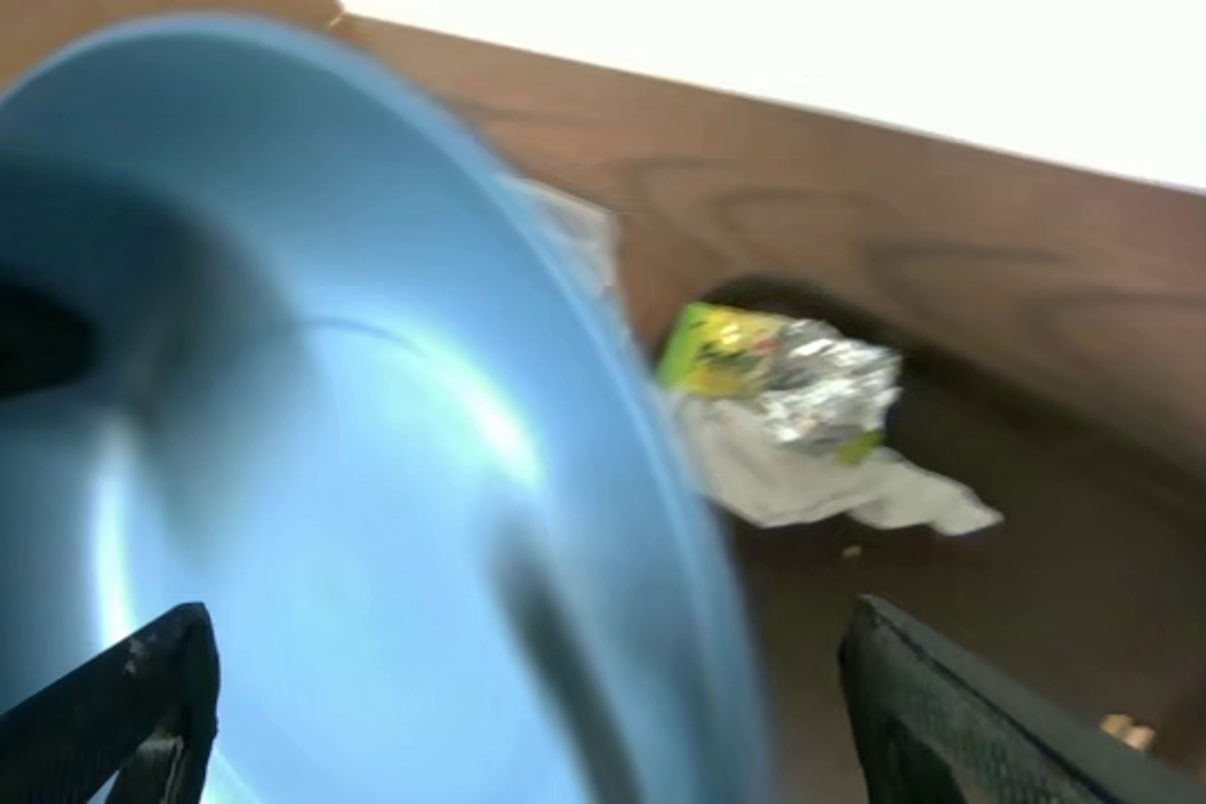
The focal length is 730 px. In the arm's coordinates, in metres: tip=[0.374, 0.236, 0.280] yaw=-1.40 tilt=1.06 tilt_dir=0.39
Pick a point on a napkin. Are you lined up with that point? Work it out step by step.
Napkin: at (811, 483)
Where the gripper would land if lowered straight down: (605, 708)
Offset right in the picture ~ 0.044 m
Offset up in the picture ~ 0.143 m
Picture right, in the arm's axes = (cos(yaw), sin(yaw)) = (cos(-1.40), sin(-1.40)) = (0.170, -0.985)
Picture up, in the arm's axes = (-sin(yaw), cos(yaw)) = (0.985, 0.170)
Move = offset right * picture right + offset up * picture up = 0.044 * (0.170, -0.985) + 0.143 * (0.985, 0.170) = (0.148, -0.019) m
Target = tip + move = (0.374, 0.236) + (0.148, -0.019) = (0.522, 0.217) m
Length of the move = sqrt(0.148**2 + (-0.019)**2) = 0.149 m
Lined up (within 0.02 m)? 0.149 >= 0.02, so no
